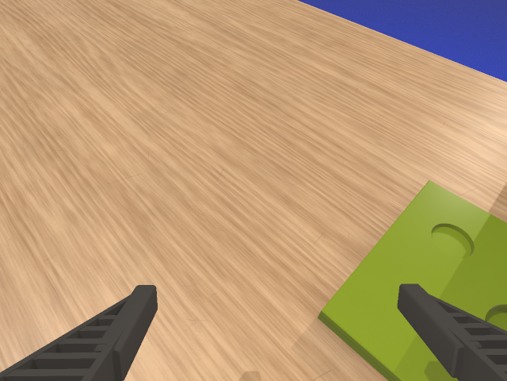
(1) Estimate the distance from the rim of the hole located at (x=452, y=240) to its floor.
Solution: 0.003 m
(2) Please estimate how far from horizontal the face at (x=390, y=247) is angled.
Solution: 0 deg
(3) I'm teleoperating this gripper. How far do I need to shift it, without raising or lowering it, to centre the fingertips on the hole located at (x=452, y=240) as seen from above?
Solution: 0.126 m
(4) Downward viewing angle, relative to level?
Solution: 49 deg
